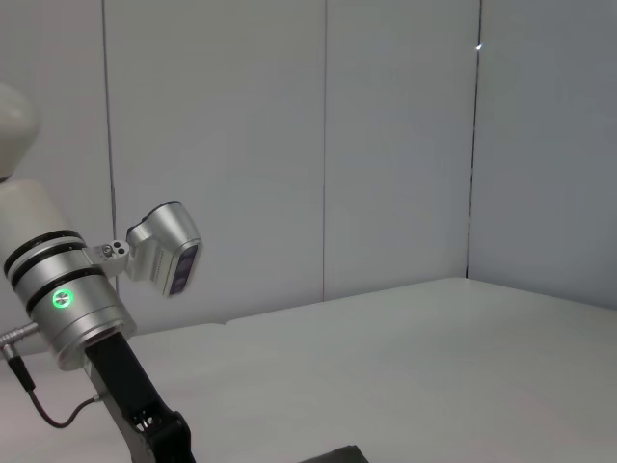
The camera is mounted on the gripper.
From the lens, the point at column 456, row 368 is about 29 inches away.
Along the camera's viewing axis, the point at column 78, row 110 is 32 inches out.
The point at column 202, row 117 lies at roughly 36 inches from the camera.
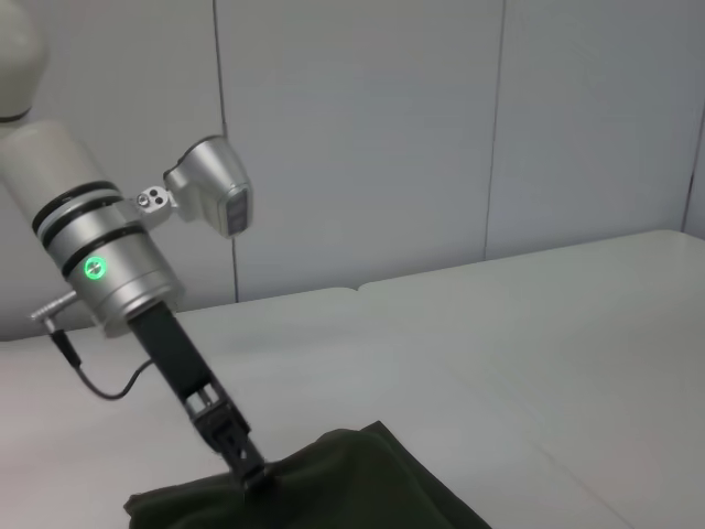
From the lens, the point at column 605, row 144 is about 40 inches away.
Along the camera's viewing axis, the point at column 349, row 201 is 35 inches out.
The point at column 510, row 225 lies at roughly 39 inches from the camera.
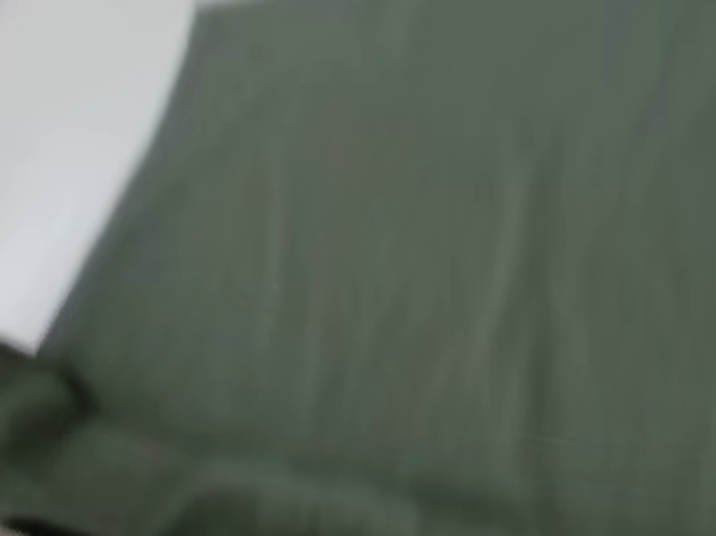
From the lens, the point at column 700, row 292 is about 14 inches away.
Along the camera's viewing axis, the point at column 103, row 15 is 32 inches out.
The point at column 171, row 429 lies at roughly 20 inches from the camera.
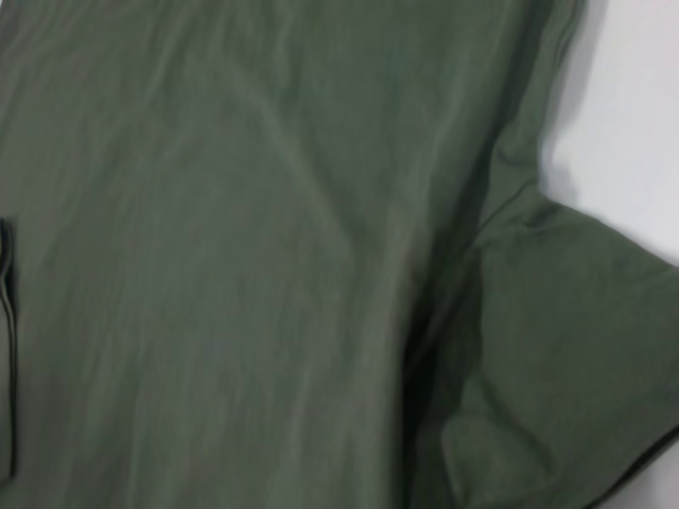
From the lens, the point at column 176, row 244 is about 13 inches away.
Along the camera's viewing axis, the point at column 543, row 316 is 9 inches out.
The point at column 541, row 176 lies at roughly 9 inches from the camera.
